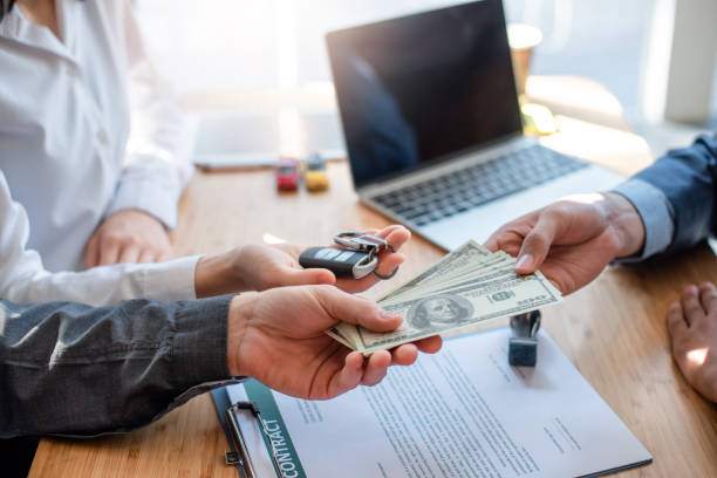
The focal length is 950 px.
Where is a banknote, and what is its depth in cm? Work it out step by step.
Location: (455, 298)
Edges: (330, 335), (539, 272)
Size in pixels = √((539 - 330)² + (335 - 272)²) = 218 px
True size ≈ 15.9 cm
Depth = focal length · true size / size in pixels = 950 · 15.9 / 218 = 69.3 cm
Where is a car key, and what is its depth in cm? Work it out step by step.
Location: (348, 255)
Edges: (299, 259), (393, 250)
Size in pixels = √((393 - 299)² + (259 - 250)²) = 94 px
True size ≈ 7.2 cm
Depth = focal length · true size / size in pixels = 950 · 7.2 / 94 = 72.8 cm
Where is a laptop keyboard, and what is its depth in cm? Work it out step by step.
Location: (478, 184)
Edges: (382, 205), (584, 163)
Size in pixels = √((584 - 382)² + (205 - 163)²) = 206 px
True size ≈ 20.3 cm
Depth = focal length · true size / size in pixels = 950 · 20.3 / 206 = 93.6 cm
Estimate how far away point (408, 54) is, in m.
0.92
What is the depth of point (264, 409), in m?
0.67
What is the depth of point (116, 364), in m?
0.65
